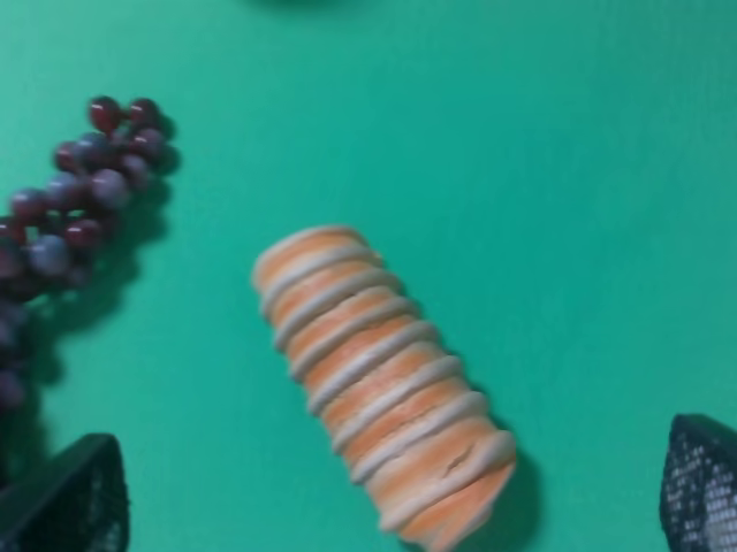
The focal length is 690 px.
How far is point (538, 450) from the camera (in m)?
0.29
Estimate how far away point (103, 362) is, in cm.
34.6
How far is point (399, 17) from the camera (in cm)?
39.3
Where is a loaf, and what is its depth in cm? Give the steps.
Location: (380, 381)
Opposite edges: (278, 244), (478, 525)
Size in pixels = sqrt((478 - 278)**2 + (525 - 244)**2) = 345 px
Physical size ~ 14.4 cm
Depth = focal length * physical size / size in pixels = 690 * 14.4 / 345 = 28.8 cm
